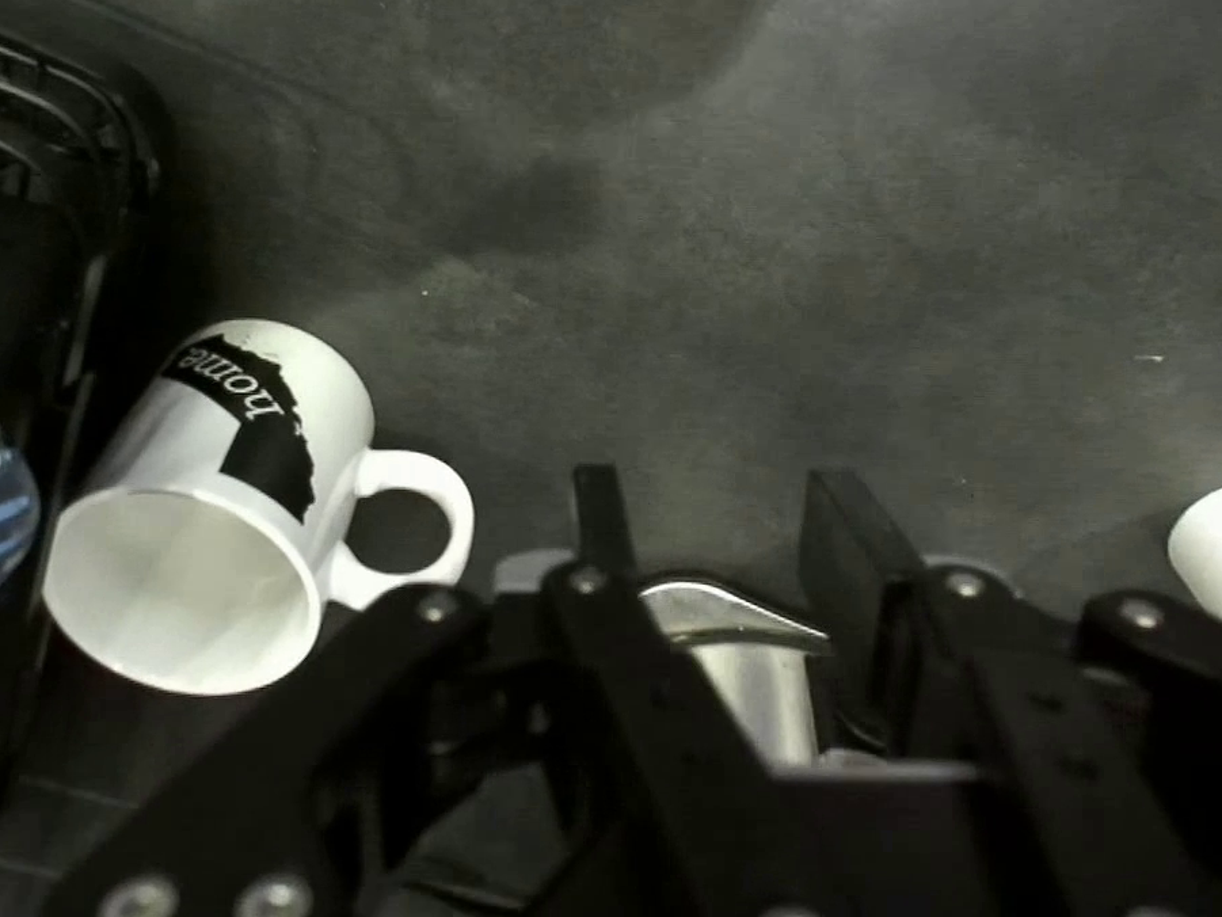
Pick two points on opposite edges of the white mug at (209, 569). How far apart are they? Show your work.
Actual span ≈ 12.7 cm
Endpoints: (110, 667), (372, 411)
Apparent span = √((372 - 110)² + (667 - 411)²) = 366 px
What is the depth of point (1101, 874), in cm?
7.2
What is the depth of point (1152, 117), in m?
0.316
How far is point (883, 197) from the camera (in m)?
0.335
